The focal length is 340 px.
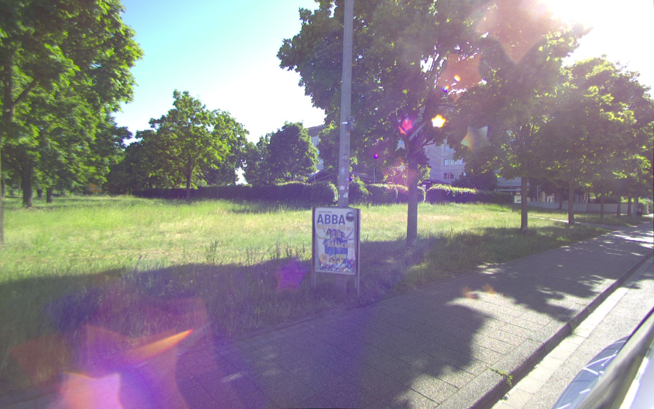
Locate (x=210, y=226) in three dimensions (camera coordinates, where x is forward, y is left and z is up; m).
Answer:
(12.60, 4.17, -0.91)

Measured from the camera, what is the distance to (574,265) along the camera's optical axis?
7.53 meters

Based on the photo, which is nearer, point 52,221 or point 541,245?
point 541,245

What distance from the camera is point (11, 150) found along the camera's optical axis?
71.3 feet

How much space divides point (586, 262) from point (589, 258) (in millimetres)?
696

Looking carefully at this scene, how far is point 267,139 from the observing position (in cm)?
4287

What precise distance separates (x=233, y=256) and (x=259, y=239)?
2.95m

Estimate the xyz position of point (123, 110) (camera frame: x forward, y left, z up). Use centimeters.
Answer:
(779, 460, 200)

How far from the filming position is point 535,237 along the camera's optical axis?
12.3 meters

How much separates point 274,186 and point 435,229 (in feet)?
68.5

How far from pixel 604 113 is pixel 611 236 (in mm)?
5201

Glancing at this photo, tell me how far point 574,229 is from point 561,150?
13.6 ft

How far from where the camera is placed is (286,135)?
1428 inches

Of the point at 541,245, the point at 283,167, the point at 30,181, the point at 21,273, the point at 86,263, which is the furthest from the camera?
the point at 283,167

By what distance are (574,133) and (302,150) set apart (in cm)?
2680

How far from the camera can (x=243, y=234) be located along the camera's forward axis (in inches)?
446

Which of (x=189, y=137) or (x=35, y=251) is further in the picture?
(x=189, y=137)

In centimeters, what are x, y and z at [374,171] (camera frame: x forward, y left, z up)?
(3574, -548, 294)

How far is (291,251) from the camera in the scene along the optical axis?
7.01 meters

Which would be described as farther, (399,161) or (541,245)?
(541,245)

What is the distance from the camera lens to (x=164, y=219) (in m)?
15.3

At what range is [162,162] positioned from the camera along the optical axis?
2632cm

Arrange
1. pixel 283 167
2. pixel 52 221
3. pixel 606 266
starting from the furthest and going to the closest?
pixel 283 167 → pixel 52 221 → pixel 606 266
